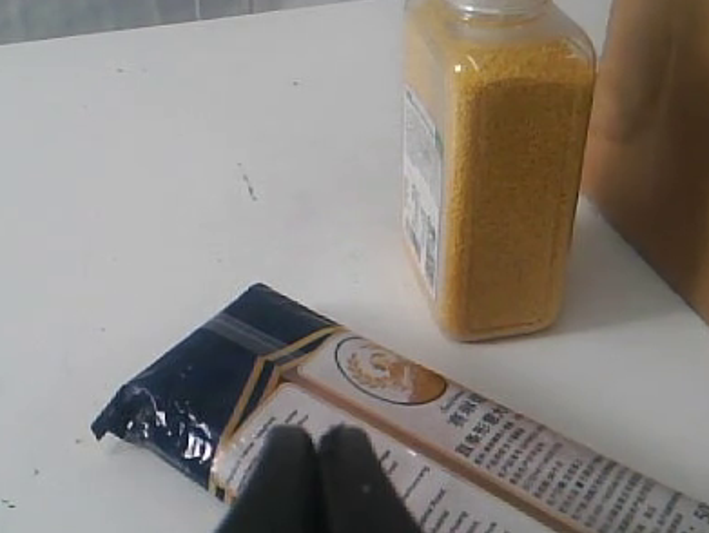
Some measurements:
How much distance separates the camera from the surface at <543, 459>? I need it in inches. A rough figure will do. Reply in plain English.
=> The z-distance from the camera to the surface at <543, 459> is 12 in.
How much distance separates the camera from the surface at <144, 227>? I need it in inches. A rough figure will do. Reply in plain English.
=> The z-distance from the camera to the surface at <144, 227> is 18 in.
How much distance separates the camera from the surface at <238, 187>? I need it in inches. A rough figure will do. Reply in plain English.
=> The z-distance from the camera to the surface at <238, 187> is 19 in.
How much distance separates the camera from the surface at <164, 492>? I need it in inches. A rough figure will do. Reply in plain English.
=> The z-distance from the camera to the surface at <164, 492> is 13 in.
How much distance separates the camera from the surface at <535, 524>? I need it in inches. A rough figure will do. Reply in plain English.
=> The z-distance from the camera to the surface at <535, 524> is 11 in.
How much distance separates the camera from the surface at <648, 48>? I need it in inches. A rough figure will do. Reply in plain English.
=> The z-distance from the camera to the surface at <648, 48> is 16 in.
